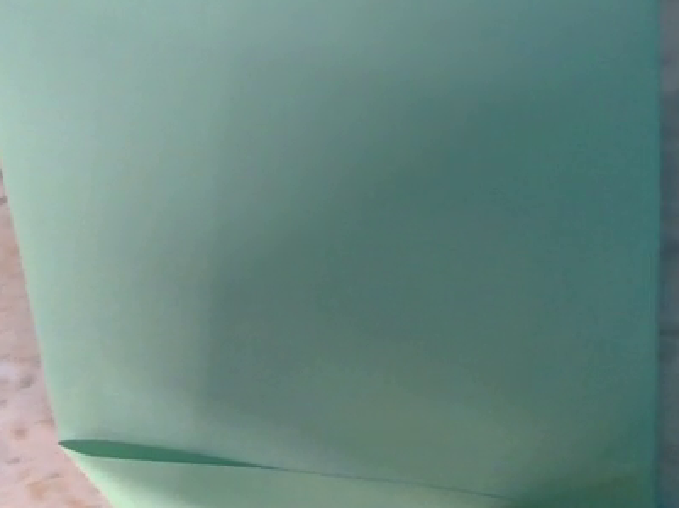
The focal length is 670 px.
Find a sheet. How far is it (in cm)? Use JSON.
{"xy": [312, 227], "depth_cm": 9.3}
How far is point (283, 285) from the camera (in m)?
0.096
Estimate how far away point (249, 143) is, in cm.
9.4
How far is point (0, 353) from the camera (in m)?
0.121
